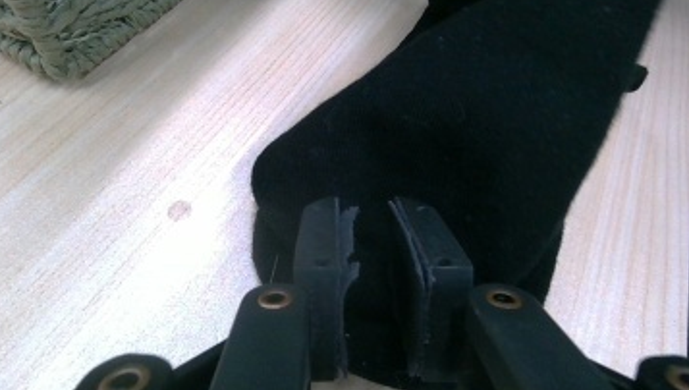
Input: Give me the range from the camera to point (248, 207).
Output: Approximately 10.9 centimeters.
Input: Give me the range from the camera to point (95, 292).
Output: Approximately 9.8 centimeters.
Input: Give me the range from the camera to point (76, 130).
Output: Approximately 11.6 centimeters.
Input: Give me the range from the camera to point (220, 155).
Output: Approximately 12.4 centimeters.
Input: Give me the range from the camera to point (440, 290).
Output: Approximately 7.1 centimeters.
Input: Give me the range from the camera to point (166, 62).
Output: Approximately 13.5 centimeters.
